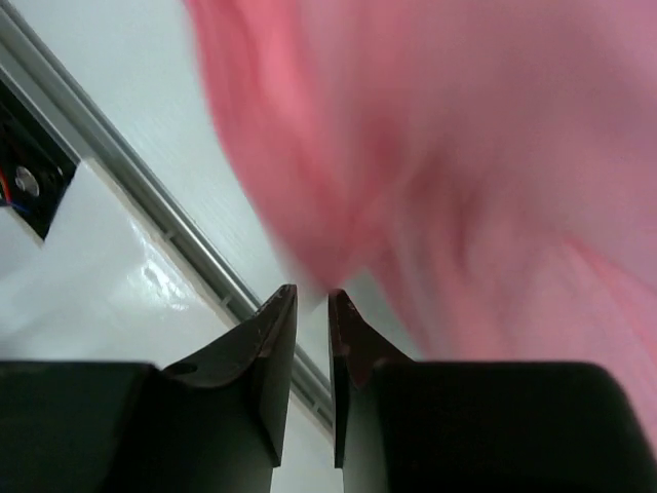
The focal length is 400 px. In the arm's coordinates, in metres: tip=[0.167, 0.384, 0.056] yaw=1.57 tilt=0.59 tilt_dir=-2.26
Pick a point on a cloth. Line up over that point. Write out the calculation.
Cloth: at (453, 148)
Going straight down, the gripper lands at: (355, 251)
Gap right in the image ≈ 0.037 m
Gap up in the image ≈ 0.052 m
Image right, in the arm's axes = (cos(yaw), sin(yaw)) = (cos(1.57), sin(1.57)) = (0.001, 1.000)
Image up, in the arm's axes = (-sin(yaw), cos(yaw)) = (-1.000, 0.001)
Move = gap right × image right + gap up × image up = 0.037 × (0.001, 1.000) + 0.052 × (-1.000, 0.001) = (-0.052, 0.037) m
New position = tip + move = (0.167, 0.384) + (-0.052, 0.037) = (0.115, 0.421) m
Distance to move = √((-0.052)² + 0.037²) = 0.064 m
Lined up already (within 0.02 m)? 0.064 ≥ 0.02, so no
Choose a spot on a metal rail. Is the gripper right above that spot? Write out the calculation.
Metal rail: at (31, 69)
Going straight down, the gripper lands at: (355, 251)
Gap right in the image ≈ -0.203 m
Gap up in the image ≈ 0.066 m
Image right, in the arm's axes = (cos(yaw), sin(yaw)) = (cos(1.57), sin(1.57)) = (0.001, 1.000)
Image up, in the arm's axes = (-sin(yaw), cos(yaw)) = (-1.000, 0.001)
Move = gap right × image right + gap up × image up = -0.203 × (0.001, 1.000) + 0.066 × (-1.000, 0.001) = (-0.066, -0.203) m
New position = tip + move = (0.167, 0.384) + (-0.066, -0.203) = (0.101, 0.181) m
Distance to move = √((-0.066)² + (-0.203)²) = 0.213 m
Lined up (within 0.02 m)? 0.213 ≥ 0.02, so no
